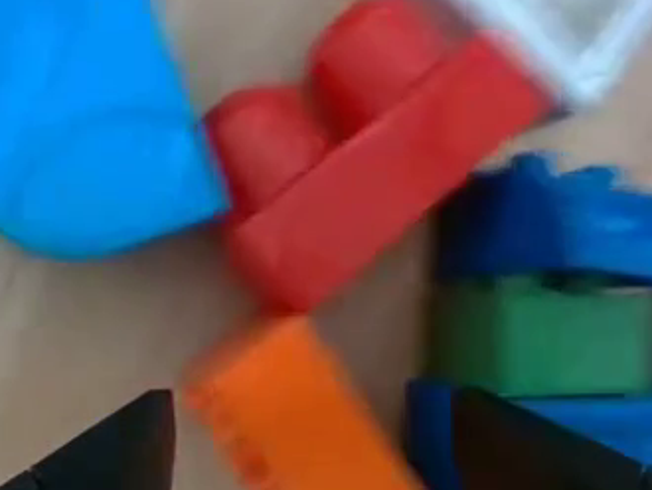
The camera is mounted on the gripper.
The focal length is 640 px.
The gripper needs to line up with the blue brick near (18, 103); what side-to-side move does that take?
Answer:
left by 4.6 cm
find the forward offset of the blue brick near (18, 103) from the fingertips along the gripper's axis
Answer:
0.7 cm
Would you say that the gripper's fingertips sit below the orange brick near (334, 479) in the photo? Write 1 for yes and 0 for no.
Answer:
0
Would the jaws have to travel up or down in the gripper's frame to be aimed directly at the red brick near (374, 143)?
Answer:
up
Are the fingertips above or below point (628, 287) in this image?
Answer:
below
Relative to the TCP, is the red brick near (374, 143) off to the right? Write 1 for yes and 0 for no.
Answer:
1
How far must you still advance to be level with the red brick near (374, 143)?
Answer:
2.2 cm
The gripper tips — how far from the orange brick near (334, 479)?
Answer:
1.3 cm
